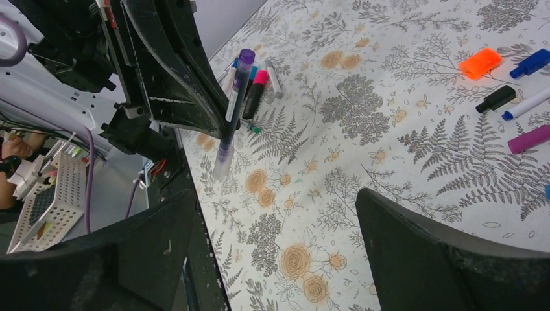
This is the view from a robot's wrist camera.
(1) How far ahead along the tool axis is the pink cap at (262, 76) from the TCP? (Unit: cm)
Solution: 39.3 cm.
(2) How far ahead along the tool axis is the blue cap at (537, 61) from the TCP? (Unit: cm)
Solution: 16.9 cm.
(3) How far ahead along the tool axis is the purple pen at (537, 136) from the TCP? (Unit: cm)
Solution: 9.2 cm.
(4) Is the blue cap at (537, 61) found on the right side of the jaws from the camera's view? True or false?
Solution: True.
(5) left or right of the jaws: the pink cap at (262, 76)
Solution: Left.
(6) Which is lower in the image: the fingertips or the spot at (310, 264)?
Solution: The spot at (310, 264).
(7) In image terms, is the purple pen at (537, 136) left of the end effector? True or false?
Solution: False.
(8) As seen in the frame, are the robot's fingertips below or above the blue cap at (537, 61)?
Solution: Below.
